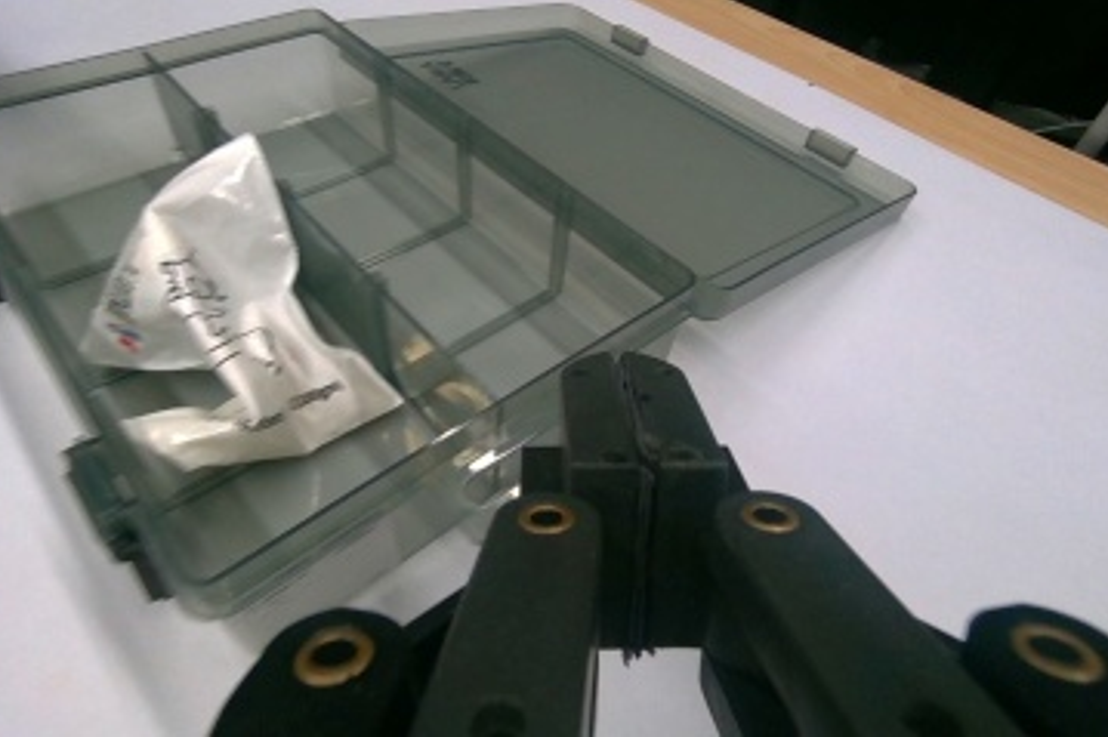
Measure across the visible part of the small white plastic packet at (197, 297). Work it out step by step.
Actual size ≈ 7.0 cm
Edges: (146, 207), (286, 454)
Size in pixels = sqrt((286 - 146)^2 + (454 - 207)^2) = 284 px
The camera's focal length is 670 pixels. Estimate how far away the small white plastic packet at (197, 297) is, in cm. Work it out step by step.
Distance = focal length * actual size / size in pixels = 670 * 7.0 / 284 = 16.5 cm
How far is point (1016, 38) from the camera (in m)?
1.609
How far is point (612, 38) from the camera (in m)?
0.333
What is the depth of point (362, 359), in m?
0.187
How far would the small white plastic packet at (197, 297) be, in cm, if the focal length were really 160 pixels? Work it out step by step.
Distance = focal length * actual size / size in pixels = 160 * 7.0 / 284 = 3.9 cm
